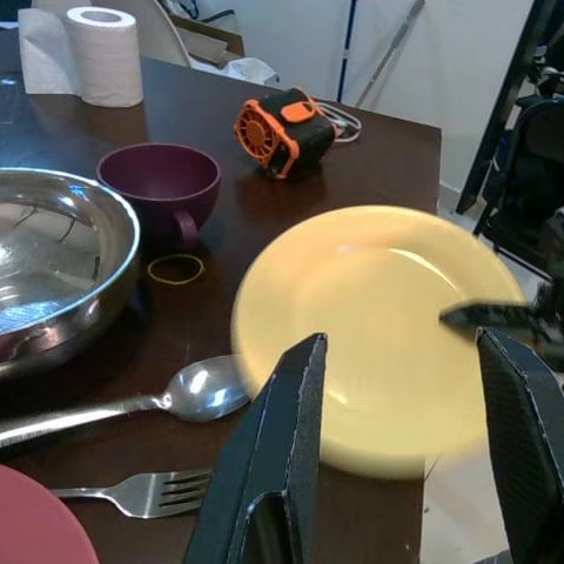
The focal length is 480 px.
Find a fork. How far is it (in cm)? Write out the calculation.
Location: (149, 494)
Opposite edges: (130, 477), (133, 517)
Apparent span = √((133 − 130)² + (517 − 477)²) = 40 px
Real span ≈ 2.2 cm
Depth = focal length × real span / apparent span = 480 × 2.2 / 40 = 26.4 cm
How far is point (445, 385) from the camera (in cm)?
29.9
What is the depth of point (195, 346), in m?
0.343
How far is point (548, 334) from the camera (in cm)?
31.4
